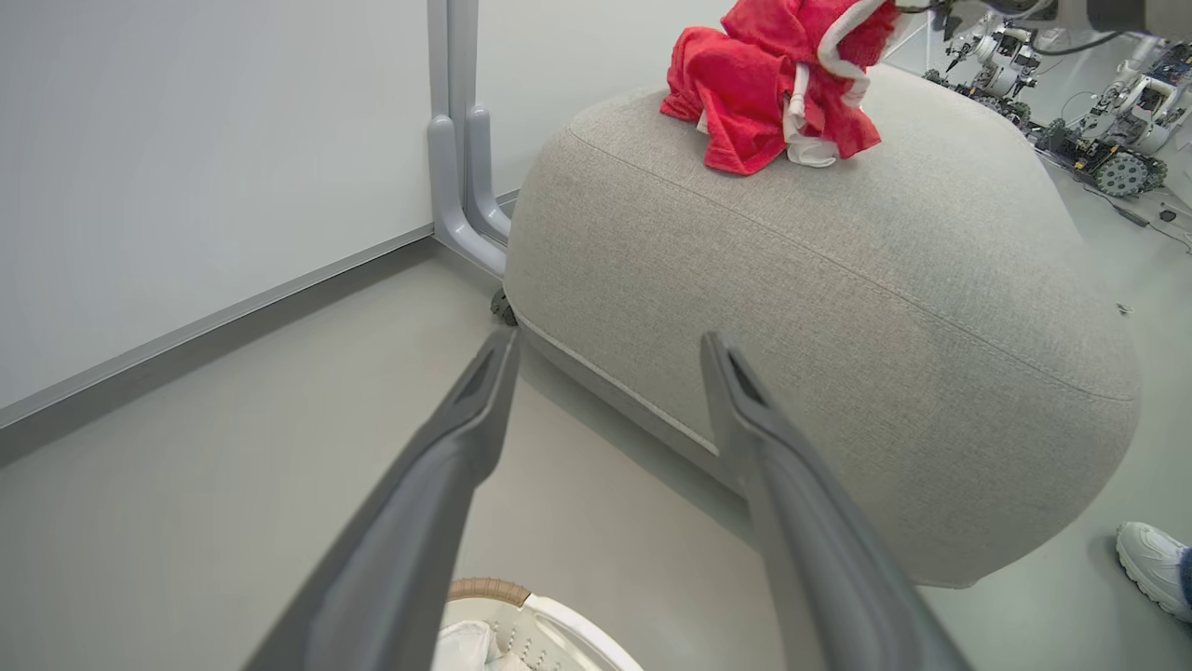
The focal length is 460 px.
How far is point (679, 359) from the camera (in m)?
0.414
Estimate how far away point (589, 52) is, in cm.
78.8
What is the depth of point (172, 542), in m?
0.386
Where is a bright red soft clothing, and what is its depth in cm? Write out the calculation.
Position in the image: (764, 102)
Endpoints: (670, 88), (867, 88)
Size in pixels = 867 − 670 = 197 px
True size ≈ 16.5 cm
Distance = focal length × true size / size in pixels = 460 × 16.5 / 197 = 38.5 cm
